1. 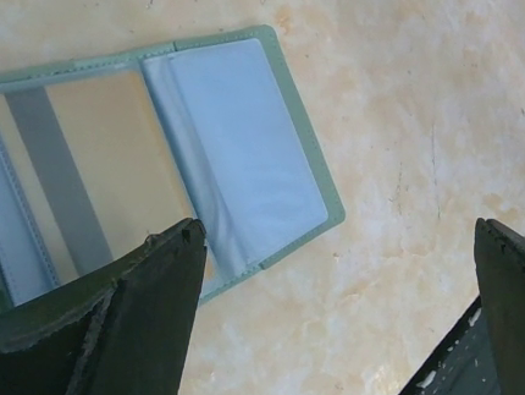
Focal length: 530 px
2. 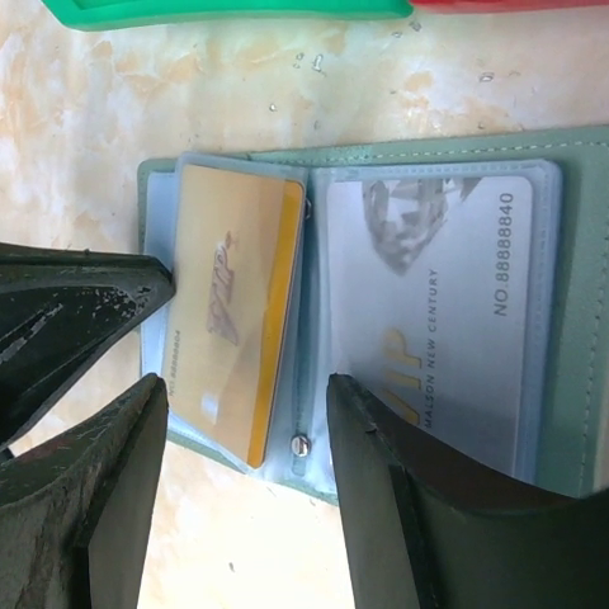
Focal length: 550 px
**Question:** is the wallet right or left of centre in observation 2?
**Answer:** right

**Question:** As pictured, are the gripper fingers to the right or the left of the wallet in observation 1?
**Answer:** right

